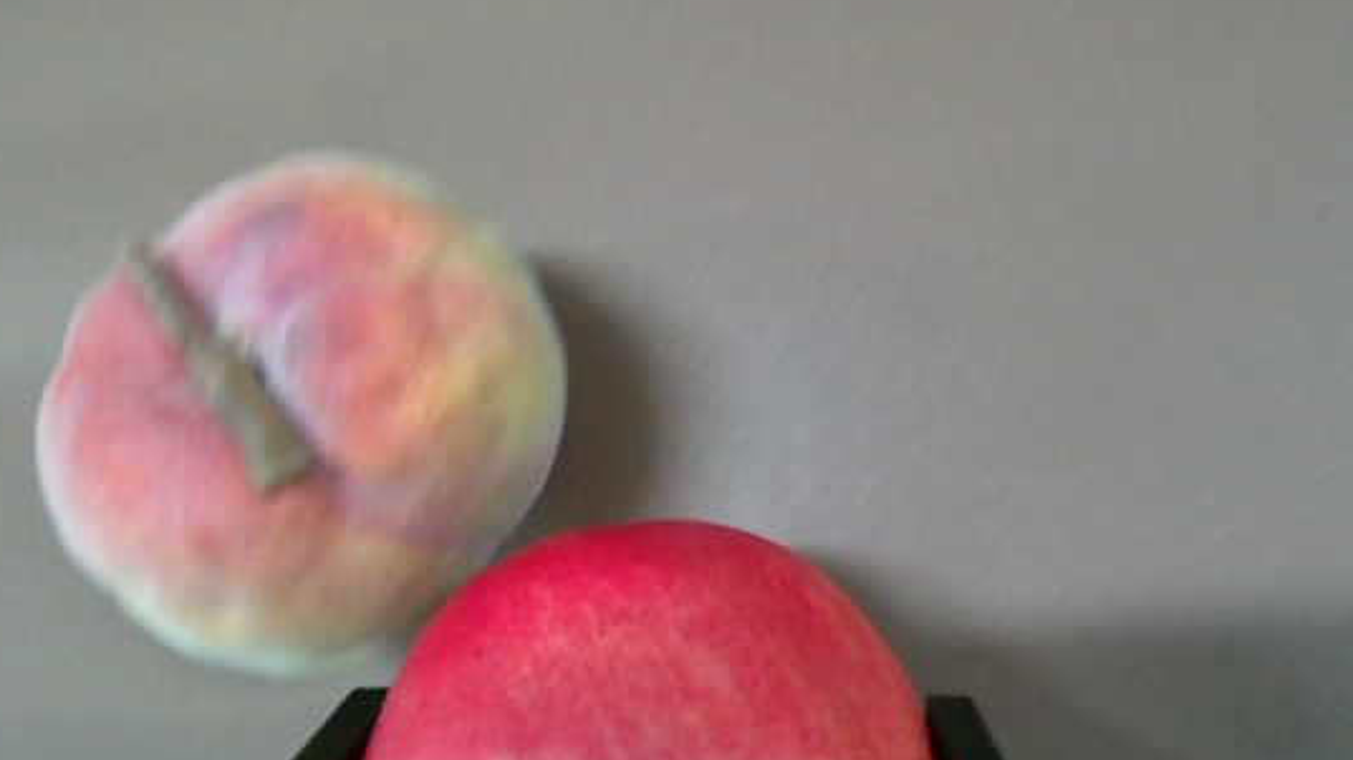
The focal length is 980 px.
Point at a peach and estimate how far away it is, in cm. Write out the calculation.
Pixel: (306, 395)
Edge pixels: (121, 603), (478, 221)
Apparent size = √((478 − 121)² + (603 − 221)²) = 523 px
True size ≈ 7.4 cm
Distance from the camera = focal length × true size / apparent size = 980 × 7.4 / 523 = 13.9 cm
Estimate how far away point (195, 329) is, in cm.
13.8
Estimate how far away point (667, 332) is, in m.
0.194
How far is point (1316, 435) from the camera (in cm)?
16.7
